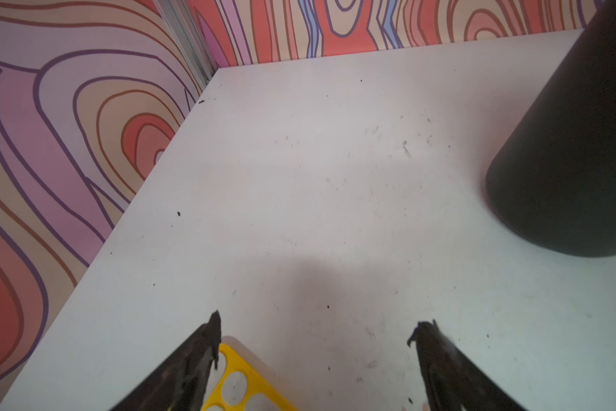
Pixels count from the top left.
Question: Tell me how much farther the gripper must advance to line up with the yellow stencil at (x=239, y=383). No need to be exact. Tell me briefly.
Answer: Something like 2 centimetres.

Question: Along the line the hand is pointing, how far ahead of the fingertips does the black vase at (x=571, y=145) lie? No need to be exact. Tell me briefly.
Answer: 6 centimetres from the fingertips.

Question: How far is the yellow stencil at (x=239, y=383) displaced sideways from the gripper fingers? No need to be exact. Tell me briefly.
Answer: Probably 5 centimetres left.

Question: What side-to-side motion aligns the claw with the black vase at (x=571, y=145)? No need to be exact. Tell me briefly.
Answer: 13 centimetres right to line up with the black vase at (x=571, y=145).

